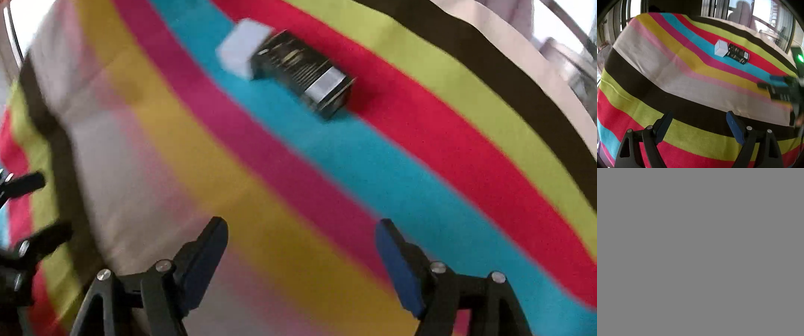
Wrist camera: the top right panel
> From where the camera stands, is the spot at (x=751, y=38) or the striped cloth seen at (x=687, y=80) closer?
striped cloth seen at (x=687, y=80)
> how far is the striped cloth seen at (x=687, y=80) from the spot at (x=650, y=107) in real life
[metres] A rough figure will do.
0.10
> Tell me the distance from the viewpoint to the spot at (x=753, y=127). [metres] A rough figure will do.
0.12
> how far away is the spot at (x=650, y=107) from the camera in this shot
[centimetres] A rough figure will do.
13
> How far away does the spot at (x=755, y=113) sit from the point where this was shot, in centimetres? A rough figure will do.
14
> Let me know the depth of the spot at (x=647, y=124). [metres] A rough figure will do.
0.11
